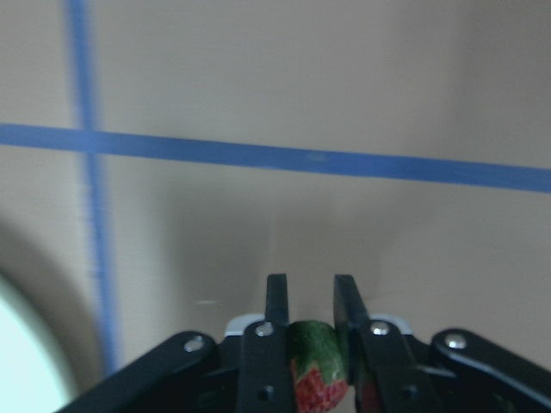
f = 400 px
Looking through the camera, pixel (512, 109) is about 6.4 inches away.
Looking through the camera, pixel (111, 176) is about 7.2 inches away.
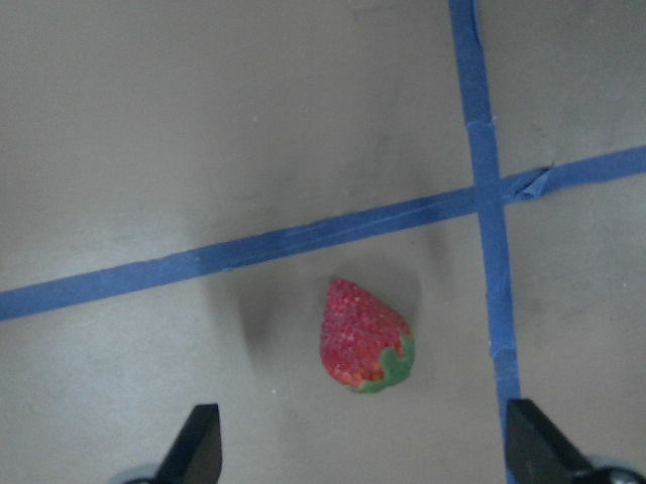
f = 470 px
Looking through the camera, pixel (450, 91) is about 6.3 inches away.
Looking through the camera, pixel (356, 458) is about 7.4 inches away.
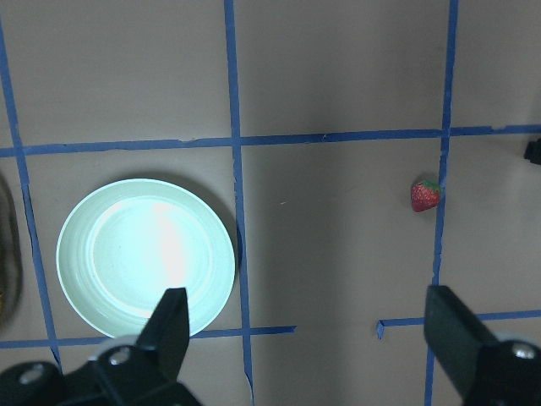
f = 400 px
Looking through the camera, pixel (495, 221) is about 19.0 inches away.
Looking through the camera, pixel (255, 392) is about 20.5 inches away.
